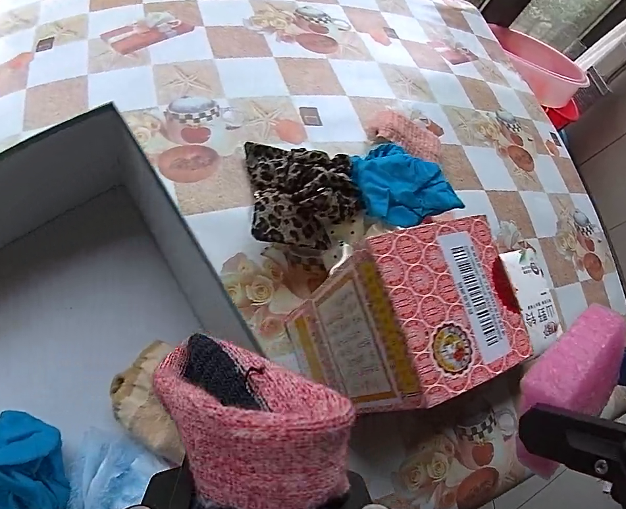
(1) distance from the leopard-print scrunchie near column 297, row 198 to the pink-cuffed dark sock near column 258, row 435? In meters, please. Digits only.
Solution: 0.23
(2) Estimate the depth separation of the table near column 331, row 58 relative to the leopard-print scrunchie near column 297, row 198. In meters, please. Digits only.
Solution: 0.16
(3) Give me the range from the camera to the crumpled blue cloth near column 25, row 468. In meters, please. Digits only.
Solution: 0.15
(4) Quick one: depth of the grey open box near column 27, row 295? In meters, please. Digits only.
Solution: 0.24
